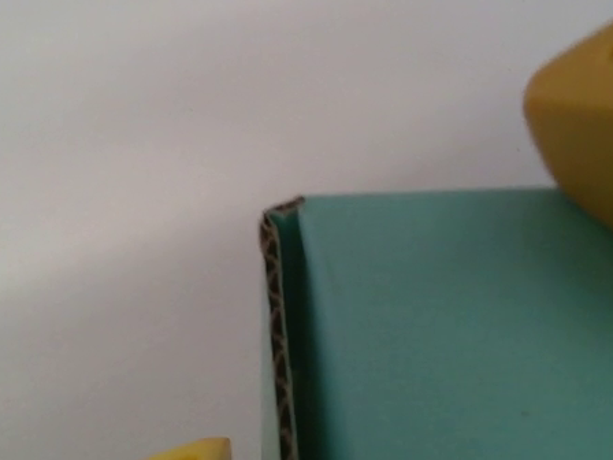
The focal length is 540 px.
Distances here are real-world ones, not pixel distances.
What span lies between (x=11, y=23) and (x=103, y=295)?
20.4cm

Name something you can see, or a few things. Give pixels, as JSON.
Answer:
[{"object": "paper box", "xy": [486, 414]}]

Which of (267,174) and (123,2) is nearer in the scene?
(267,174)

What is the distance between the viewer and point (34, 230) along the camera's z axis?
18.6cm

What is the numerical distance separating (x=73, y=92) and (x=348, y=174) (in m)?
0.135

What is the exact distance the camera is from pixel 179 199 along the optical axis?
20.2cm

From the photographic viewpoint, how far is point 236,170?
0.707 feet

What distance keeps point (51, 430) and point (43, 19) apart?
24.4 cm

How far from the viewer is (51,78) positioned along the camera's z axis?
10.02 inches

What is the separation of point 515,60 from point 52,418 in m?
0.273

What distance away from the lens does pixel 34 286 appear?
0.169 metres

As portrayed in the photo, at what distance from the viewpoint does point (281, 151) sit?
0.226 meters

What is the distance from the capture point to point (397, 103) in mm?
257

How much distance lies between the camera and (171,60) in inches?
10.67

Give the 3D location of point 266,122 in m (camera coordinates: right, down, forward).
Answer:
(-0.018, -0.047, 0.239)

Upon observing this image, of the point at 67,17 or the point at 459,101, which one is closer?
the point at 459,101

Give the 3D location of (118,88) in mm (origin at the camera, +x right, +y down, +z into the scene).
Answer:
(-89, -66, 251)
